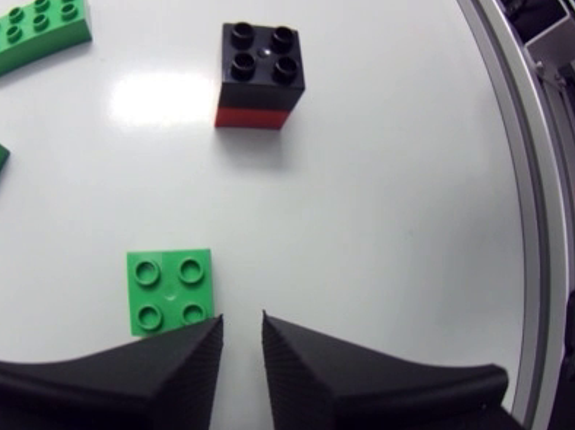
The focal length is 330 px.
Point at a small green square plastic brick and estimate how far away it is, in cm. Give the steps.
Position in the image: (170, 276)
Edge pixels: (128, 294), (210, 289)
Span in pixels = √((210 − 128)² + (294 − 289)²) = 82 px
Real span ≈ 3.0 cm
Distance from the camera = focal length × real span ÷ span in pixels = 330 × 3.0 ÷ 82 = 12.1 cm
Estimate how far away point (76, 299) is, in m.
0.129
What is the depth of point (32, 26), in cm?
11.9
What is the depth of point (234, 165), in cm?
14.5
